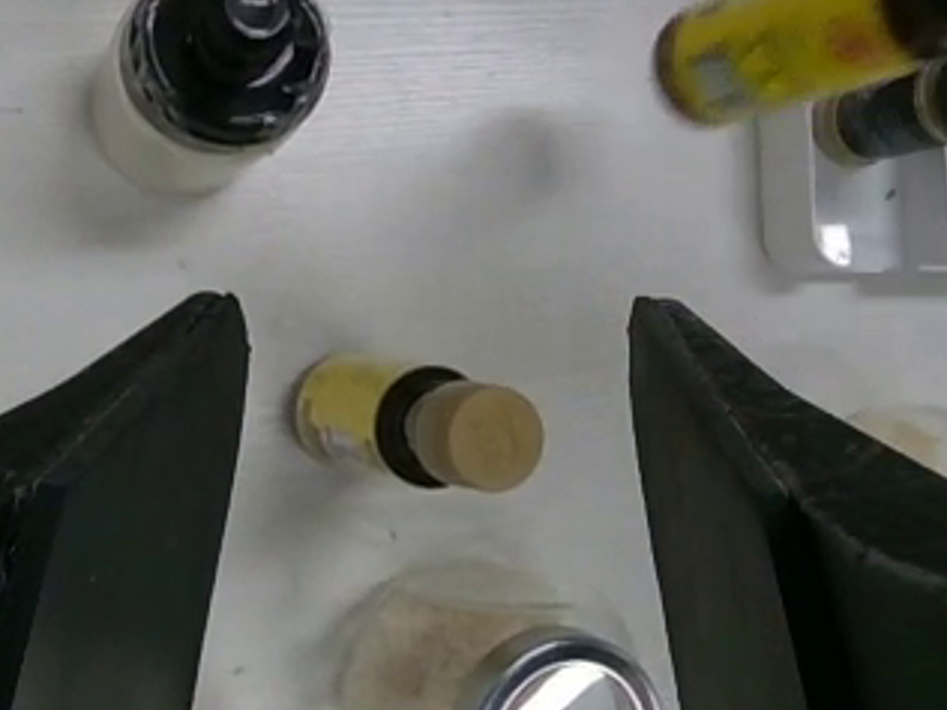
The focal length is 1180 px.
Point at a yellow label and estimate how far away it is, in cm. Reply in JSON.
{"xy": [795, 40], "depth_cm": 33.4}
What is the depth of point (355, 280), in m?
0.455
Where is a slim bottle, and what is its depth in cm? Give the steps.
Position in the image: (424, 426)
Edges: (413, 483), (425, 367)
Size in pixels = √((425 - 413)² + (483 - 367)²) = 117 px
Actual size ≈ 3.4 cm
Depth = focal length · actual size / size in pixels = 1180 · 3.4 / 117 = 34.3 cm
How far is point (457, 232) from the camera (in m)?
0.473
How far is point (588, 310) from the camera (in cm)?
49.2
